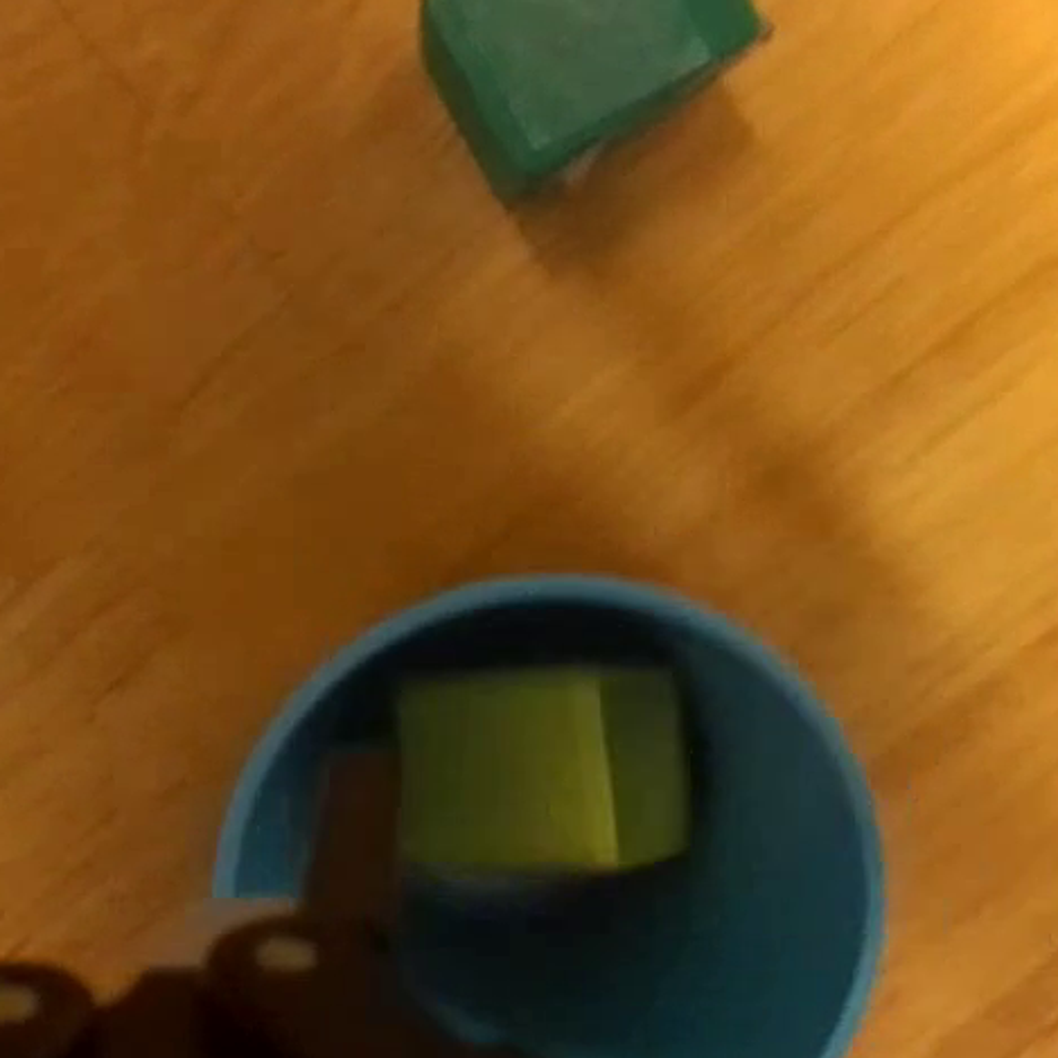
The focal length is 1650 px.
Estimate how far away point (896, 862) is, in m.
0.270
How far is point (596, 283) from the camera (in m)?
0.251
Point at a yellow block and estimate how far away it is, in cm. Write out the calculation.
Pixel: (508, 772)
Endpoints: (540, 667), (548, 881)
Size in pixels = √((548 − 540)² + (881 − 667)²) = 214 px
Actual size ≈ 2.9 cm
Distance from the camera = focal length × actual size ÷ size in pixels = 1650 × 2.9 ÷ 214 = 22.4 cm
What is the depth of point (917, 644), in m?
0.263
